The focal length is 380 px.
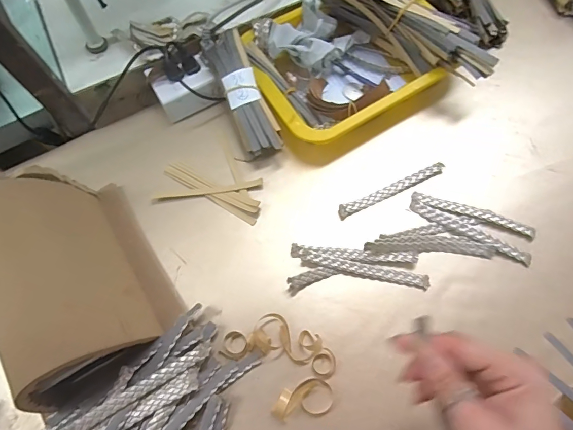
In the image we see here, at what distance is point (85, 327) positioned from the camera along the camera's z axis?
1.048ft

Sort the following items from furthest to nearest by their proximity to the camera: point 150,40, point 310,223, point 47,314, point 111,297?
point 150,40 → point 310,223 → point 111,297 → point 47,314

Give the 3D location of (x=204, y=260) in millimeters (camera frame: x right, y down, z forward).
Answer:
(-92, 52, 423)

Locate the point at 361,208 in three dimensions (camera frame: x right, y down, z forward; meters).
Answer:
(0.087, -0.008, 0.432)

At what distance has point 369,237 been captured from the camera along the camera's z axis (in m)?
0.416

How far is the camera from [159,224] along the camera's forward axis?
0.439 m

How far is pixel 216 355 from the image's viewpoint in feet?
1.252

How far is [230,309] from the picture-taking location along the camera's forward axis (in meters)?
0.400

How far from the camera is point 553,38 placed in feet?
1.651

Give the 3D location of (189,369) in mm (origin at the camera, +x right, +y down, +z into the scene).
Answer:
(-91, 145, 353)

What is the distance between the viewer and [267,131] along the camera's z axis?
441 millimetres

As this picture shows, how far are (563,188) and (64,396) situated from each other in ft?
1.861

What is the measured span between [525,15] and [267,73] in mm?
374

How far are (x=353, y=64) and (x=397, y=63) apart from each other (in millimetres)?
58

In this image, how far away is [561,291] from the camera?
37.7 cm

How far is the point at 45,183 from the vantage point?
14.72 inches

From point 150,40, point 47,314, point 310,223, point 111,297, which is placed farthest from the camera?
point 150,40

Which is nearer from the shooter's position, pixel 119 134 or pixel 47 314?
pixel 47 314

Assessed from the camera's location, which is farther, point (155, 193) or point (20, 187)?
point (155, 193)

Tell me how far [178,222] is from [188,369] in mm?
165

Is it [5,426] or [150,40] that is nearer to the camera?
[5,426]

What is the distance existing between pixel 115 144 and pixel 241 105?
6.80 inches

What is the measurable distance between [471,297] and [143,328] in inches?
12.82
